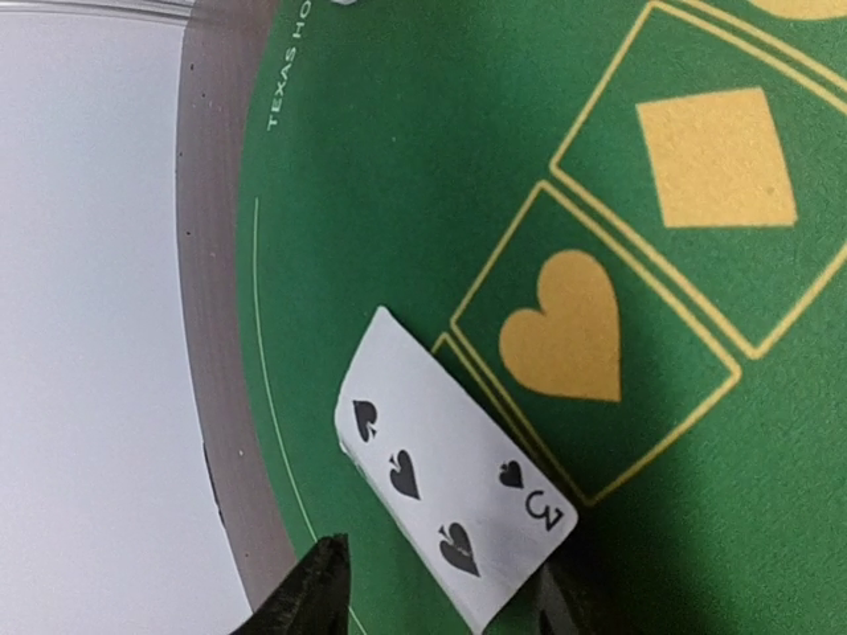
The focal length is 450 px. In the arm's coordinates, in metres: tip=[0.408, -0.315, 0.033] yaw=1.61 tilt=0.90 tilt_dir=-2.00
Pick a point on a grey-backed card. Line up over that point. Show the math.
Grey-backed card: at (483, 519)
Spot straight below the gripper: (480, 539)
Error right in the picture ≈ 0.000 m
Error up in the picture ≈ 0.006 m
Picture right, in the arm's axes = (cos(yaw), sin(yaw)) = (cos(1.61), sin(1.61)) = (-0.039, 0.999)
Picture up, in the arm's axes = (-sin(yaw), cos(yaw)) = (-0.999, -0.039)
Move = error right × picture right + error up × picture up = 0.000 × (-0.039, 0.999) + 0.006 × (-0.999, -0.039) = (-0.006, 0.000) m
New position = tip + move = (0.408, -0.315) + (-0.006, 0.000) = (0.402, -0.315) m
Length of the move = √((-0.006)² + 0.000²) = 0.006 m
Lined up already (within 0.02 m)? 0.006 < 0.02, so yes
